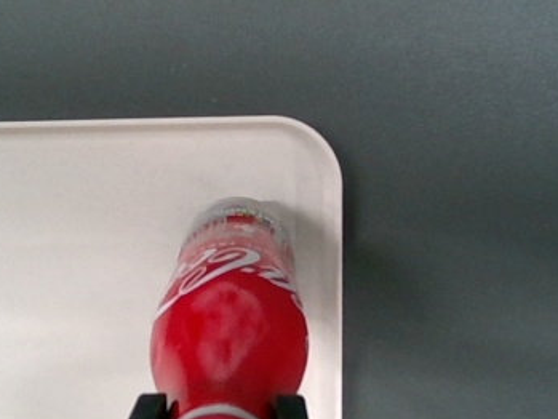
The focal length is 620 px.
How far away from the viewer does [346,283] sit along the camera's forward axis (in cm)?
31.4

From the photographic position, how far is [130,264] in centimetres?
31.8

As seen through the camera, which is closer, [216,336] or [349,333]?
[216,336]

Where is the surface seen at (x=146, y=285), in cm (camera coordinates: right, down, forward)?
(-6.9, 4.0, 31.8)

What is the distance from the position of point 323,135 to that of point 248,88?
0.045 metres

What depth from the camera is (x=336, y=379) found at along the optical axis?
31.2cm

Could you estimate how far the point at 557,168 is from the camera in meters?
0.306

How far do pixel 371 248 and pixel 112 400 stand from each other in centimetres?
15.8

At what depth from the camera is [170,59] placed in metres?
0.315

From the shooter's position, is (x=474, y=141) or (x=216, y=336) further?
(x=474, y=141)

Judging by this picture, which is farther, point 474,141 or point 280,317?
point 474,141

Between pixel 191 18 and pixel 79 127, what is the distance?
0.265 ft

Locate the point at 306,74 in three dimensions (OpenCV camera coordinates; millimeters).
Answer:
(13, -68, 312)

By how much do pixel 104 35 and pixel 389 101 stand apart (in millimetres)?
150

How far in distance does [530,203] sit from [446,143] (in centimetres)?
5.0

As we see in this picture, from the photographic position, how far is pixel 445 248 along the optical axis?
310mm

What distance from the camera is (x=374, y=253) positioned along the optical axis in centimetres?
31.3

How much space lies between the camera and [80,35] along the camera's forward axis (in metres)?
0.318

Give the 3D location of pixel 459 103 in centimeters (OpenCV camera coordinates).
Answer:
(8.9, -5.2, 30.8)

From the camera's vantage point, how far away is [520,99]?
12.05 inches

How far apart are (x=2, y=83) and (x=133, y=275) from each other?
4.87 inches
